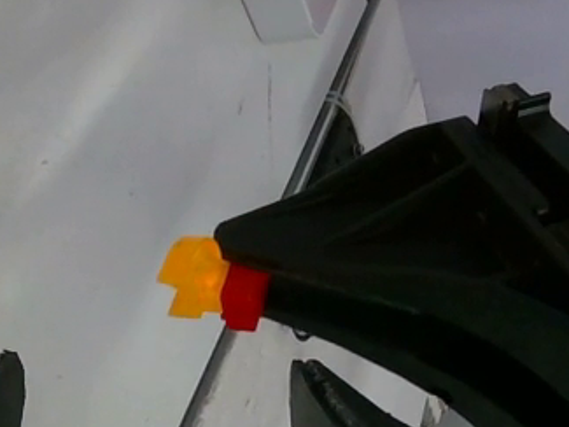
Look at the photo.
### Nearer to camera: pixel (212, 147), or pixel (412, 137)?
pixel (412, 137)

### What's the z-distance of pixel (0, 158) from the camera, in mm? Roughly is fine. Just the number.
299

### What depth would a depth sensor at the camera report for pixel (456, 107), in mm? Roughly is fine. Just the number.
847

